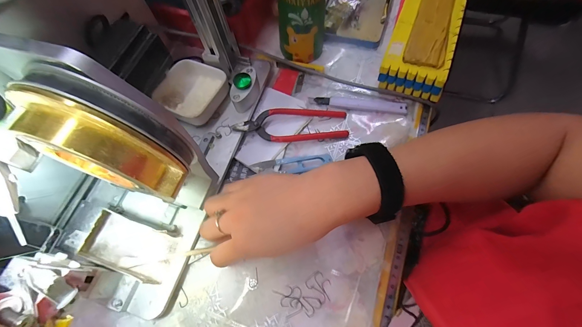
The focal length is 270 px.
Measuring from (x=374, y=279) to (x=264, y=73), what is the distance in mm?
297

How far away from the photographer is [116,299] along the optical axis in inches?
10.39

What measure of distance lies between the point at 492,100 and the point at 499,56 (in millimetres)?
233

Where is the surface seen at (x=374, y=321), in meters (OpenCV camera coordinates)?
(0.083, 0.156, 0.265)

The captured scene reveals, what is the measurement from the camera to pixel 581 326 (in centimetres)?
14.7

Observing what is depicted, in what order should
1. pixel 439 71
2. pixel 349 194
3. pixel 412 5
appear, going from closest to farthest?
pixel 349 194
pixel 439 71
pixel 412 5

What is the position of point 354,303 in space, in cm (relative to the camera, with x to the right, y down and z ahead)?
(6.4, 14.3, 27.2)

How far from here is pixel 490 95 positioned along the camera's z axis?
1.088 meters

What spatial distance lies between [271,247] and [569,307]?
191 mm

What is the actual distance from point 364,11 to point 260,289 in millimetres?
443

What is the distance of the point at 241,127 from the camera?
339 millimetres

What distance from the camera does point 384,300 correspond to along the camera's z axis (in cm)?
27.2

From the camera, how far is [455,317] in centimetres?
19.9

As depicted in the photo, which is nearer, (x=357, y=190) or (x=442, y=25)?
(x=357, y=190)

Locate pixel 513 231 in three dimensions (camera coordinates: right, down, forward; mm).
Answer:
(172, 53, 208)

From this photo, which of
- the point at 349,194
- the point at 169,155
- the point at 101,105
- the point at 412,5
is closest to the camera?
the point at 101,105

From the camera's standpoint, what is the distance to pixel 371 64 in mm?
397

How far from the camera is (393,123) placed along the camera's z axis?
359mm

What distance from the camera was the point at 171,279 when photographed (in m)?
0.278

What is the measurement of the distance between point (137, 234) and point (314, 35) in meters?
0.337

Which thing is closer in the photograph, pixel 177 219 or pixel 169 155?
pixel 169 155

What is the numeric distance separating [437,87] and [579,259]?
9.08 inches

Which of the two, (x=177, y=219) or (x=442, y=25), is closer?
(x=177, y=219)
